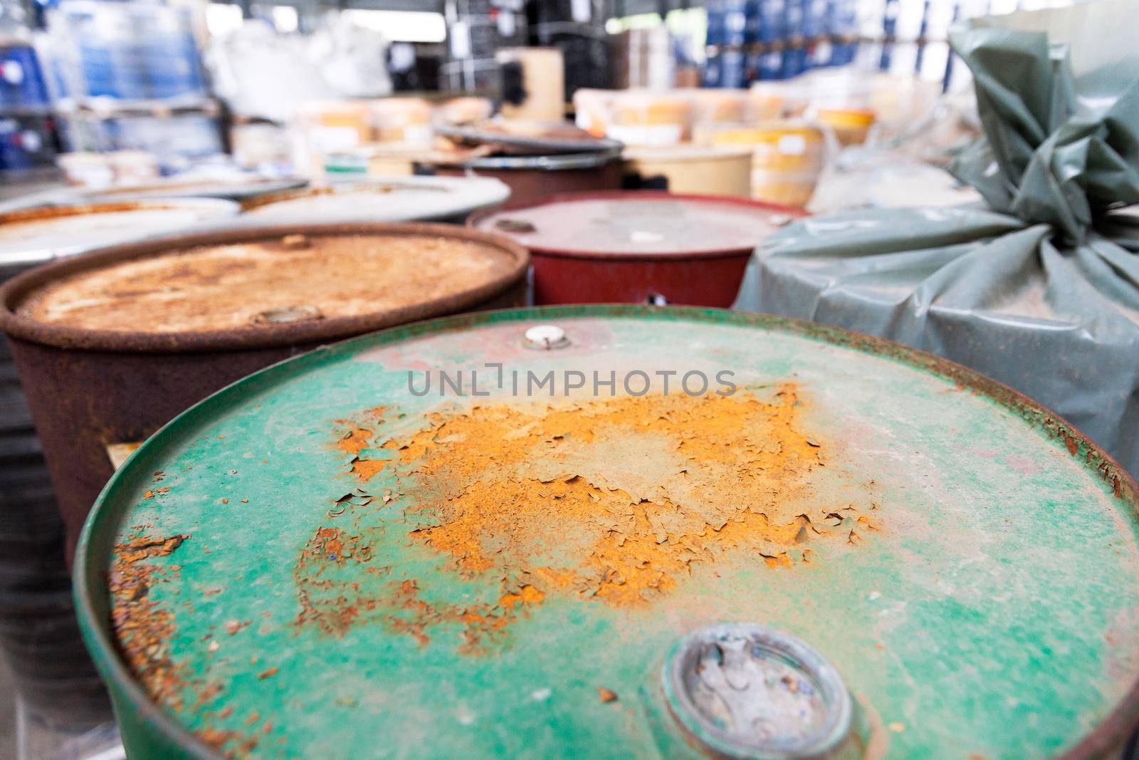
Q1. Actual length of the rusty barrel lid at (636, 224), please. (Unit: m) Leave out the unit.
A1. 0.59

Q2. Say the depth of the yellow plastic container at (695, 167). (Unit: m) Leave out the unit.
A2. 1.97

